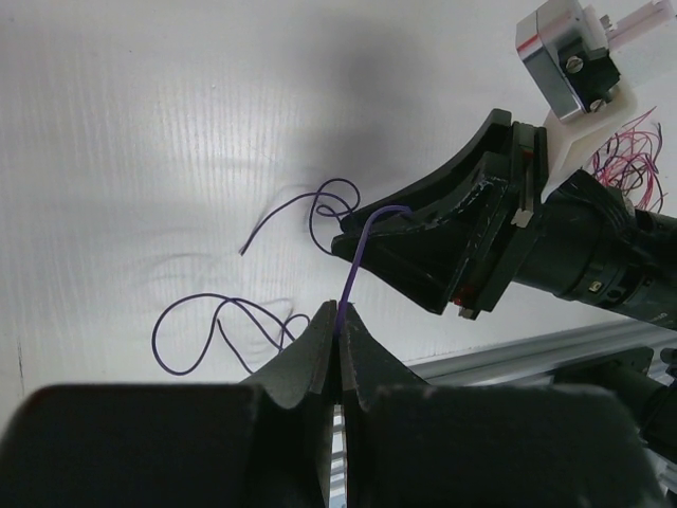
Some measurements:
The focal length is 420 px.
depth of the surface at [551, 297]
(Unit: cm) approximately 44 cm
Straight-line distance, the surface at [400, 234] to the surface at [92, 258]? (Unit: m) approximately 0.18 m
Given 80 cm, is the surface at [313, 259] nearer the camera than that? yes
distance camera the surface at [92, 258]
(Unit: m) approximately 0.25 m
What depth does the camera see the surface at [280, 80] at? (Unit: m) approximately 0.26 m
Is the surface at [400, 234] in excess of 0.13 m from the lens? yes
